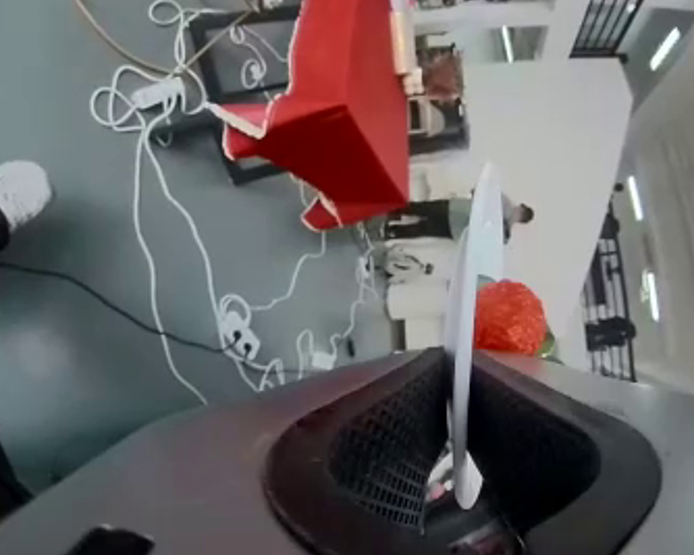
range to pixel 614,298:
4210 millimetres.
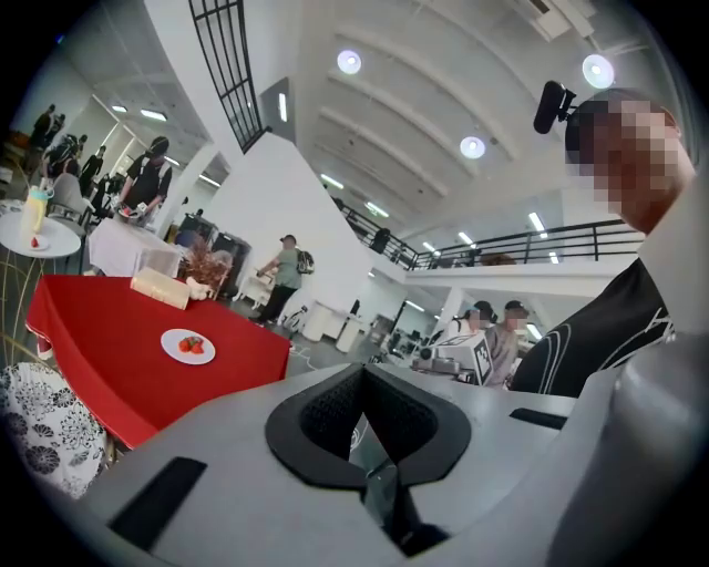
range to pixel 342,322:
3600 millimetres.
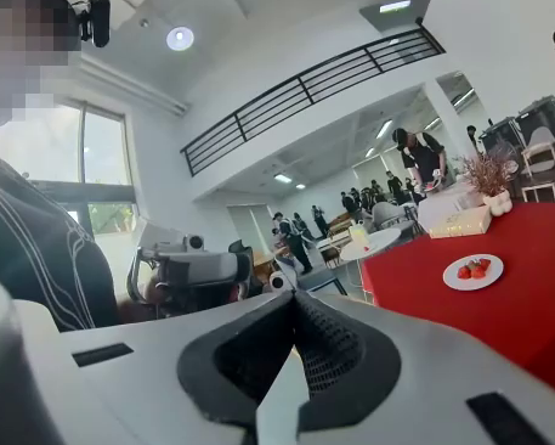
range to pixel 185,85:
3568 millimetres.
